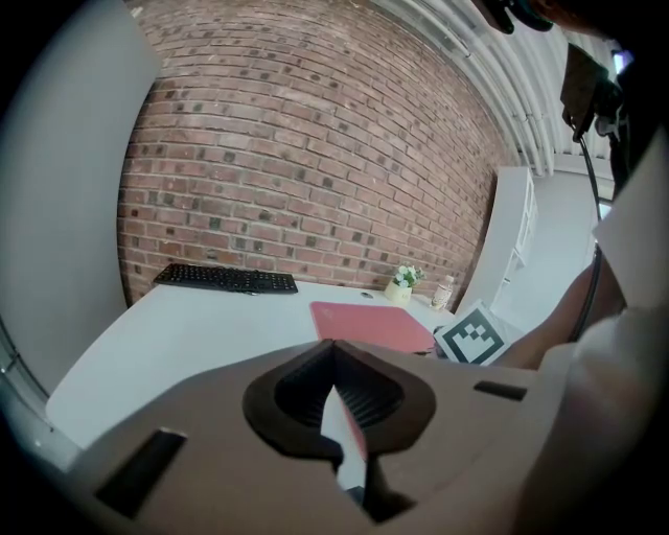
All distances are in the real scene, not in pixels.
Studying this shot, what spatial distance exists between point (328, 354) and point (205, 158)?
0.670 m

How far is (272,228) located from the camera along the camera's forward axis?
54.8cm

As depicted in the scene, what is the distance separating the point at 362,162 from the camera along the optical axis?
0.569 metres

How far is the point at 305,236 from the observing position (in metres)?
0.599

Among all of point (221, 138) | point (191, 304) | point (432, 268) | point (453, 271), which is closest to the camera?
point (191, 304)

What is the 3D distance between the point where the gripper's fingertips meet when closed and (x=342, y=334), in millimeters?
295

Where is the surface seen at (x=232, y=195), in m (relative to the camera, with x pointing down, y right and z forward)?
(-0.238, -0.343, 0.466)

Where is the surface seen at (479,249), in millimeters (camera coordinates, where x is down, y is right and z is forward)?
(-136, 1287, 1082)

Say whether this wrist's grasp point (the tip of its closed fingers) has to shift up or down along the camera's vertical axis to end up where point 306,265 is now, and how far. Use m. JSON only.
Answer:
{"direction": "up", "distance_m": 0.049}

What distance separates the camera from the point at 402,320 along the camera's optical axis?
0.523 meters

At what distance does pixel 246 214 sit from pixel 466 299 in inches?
62.78

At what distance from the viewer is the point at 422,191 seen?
70.7 cm

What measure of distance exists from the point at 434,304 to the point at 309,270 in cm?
61.9

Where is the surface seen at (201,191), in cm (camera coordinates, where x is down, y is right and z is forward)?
(-25.2, -45.1, 42.2)

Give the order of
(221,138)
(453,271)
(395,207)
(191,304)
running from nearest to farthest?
1. (191,304)
2. (221,138)
3. (395,207)
4. (453,271)

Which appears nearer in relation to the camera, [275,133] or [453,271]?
[275,133]

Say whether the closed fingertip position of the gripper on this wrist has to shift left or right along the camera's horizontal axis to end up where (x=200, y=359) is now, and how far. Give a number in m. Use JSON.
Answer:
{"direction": "left", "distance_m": 0.231}

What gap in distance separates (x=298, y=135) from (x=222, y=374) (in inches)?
26.01

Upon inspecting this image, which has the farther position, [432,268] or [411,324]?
[432,268]

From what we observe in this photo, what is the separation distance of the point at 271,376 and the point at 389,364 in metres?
0.058

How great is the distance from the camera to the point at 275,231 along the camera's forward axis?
1.822 ft

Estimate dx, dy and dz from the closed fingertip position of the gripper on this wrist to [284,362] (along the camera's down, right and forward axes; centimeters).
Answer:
(-0.1, -3.3, -3.5)

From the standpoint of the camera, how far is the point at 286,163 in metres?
0.489

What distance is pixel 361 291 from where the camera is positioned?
2.315ft

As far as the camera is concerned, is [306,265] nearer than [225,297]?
No

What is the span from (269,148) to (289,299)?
1.699 feet

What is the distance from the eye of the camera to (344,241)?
65.9 centimetres
